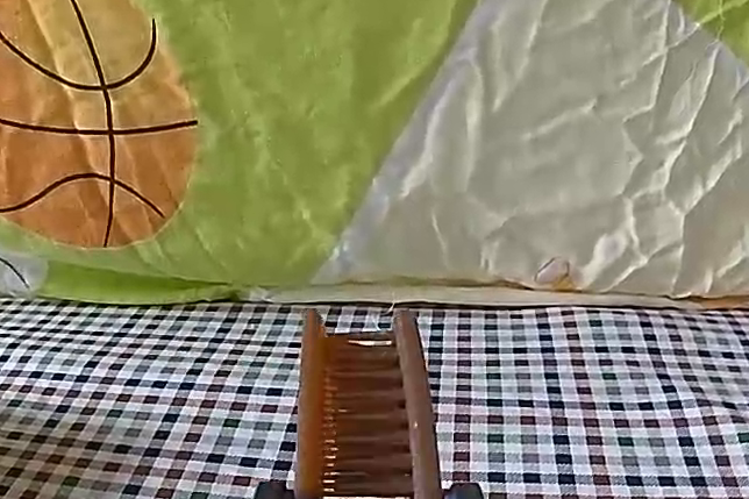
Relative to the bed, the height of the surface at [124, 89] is 13 cm.
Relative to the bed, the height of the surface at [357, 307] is 0 cm.
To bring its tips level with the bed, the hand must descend 8 cm.
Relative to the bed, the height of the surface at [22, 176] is 9 cm.
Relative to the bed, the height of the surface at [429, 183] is 7 cm.
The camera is 18 cm above the bed.
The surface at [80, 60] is 15 cm above the bed.
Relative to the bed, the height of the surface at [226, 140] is 10 cm.
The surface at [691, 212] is 6 cm above the bed.
